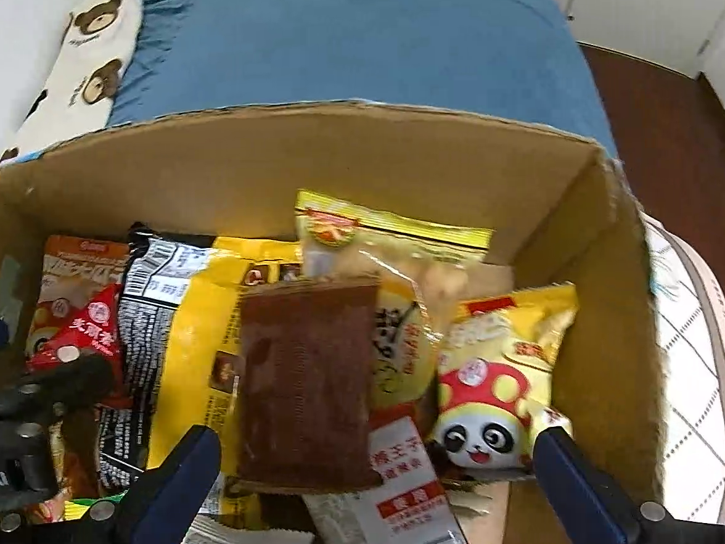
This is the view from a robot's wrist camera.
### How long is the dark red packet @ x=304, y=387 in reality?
approximately 87 millimetres

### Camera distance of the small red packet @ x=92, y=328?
approximately 146 millimetres

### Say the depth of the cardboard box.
approximately 140 millimetres

